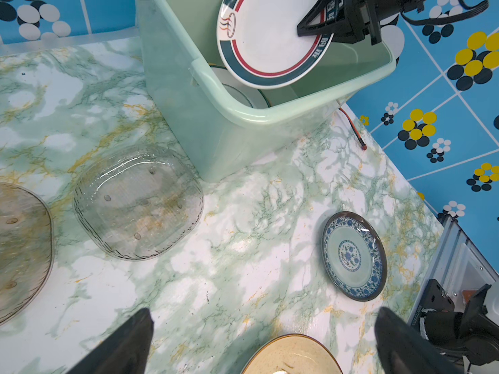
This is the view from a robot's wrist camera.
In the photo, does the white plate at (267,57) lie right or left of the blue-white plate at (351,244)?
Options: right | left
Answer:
left
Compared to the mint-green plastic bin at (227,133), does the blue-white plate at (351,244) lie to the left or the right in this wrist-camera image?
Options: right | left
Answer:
right
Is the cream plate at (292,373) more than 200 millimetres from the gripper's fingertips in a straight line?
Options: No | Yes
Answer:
Yes
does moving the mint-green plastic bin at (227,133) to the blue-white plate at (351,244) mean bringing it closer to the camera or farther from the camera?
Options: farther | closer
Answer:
farther
